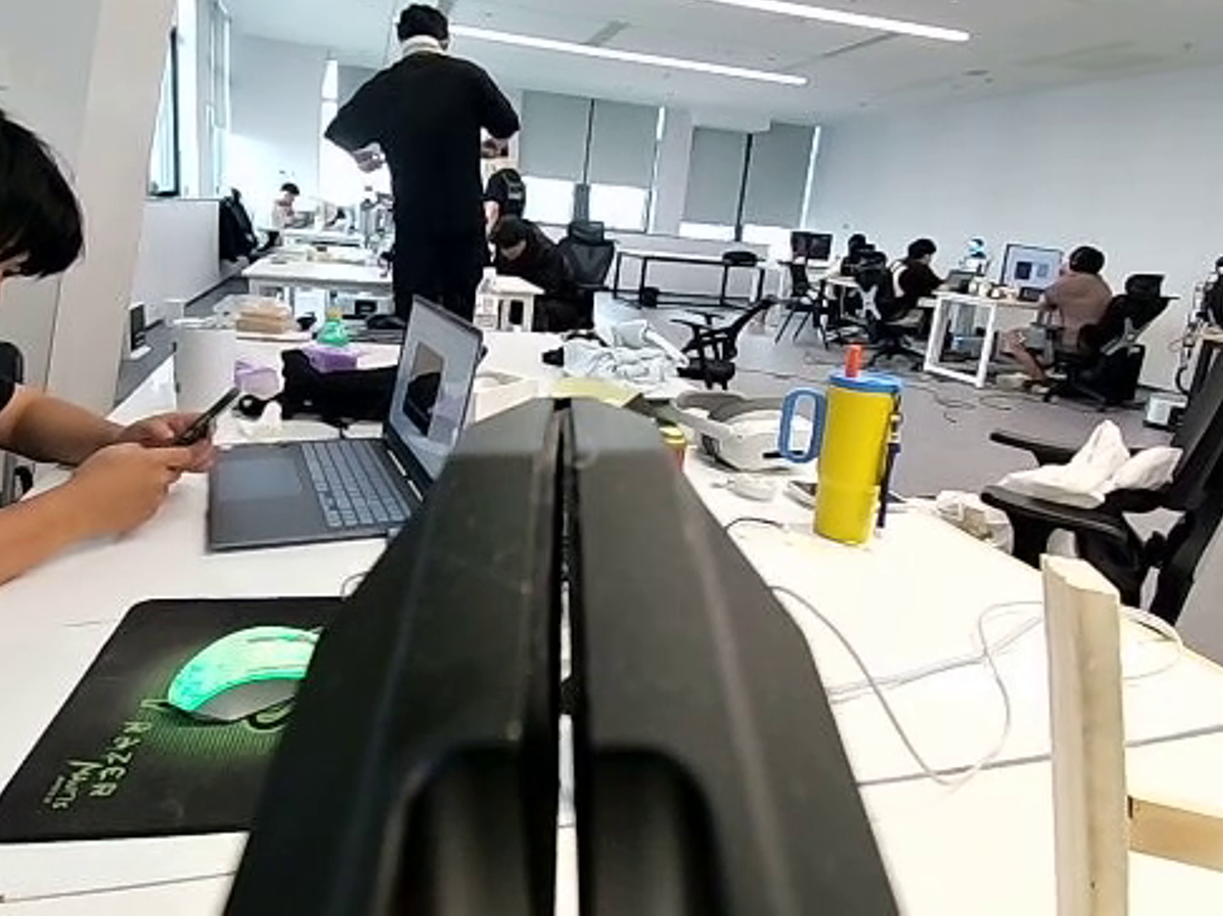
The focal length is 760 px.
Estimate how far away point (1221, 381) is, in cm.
143.1
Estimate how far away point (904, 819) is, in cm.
50.6
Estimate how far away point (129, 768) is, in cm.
49.4
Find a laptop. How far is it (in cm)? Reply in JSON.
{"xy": [283, 494], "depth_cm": 92.9}
